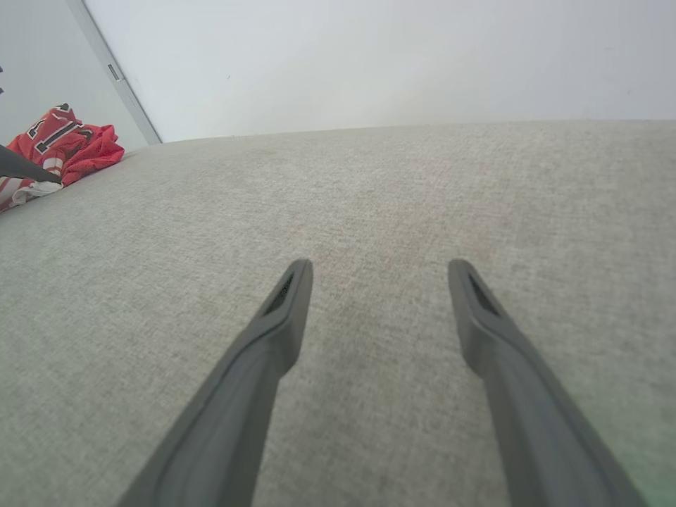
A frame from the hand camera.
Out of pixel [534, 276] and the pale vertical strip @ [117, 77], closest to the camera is pixel [534, 276].
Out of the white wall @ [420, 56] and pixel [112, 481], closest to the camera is pixel [112, 481].
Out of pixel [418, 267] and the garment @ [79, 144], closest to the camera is pixel [418, 267].
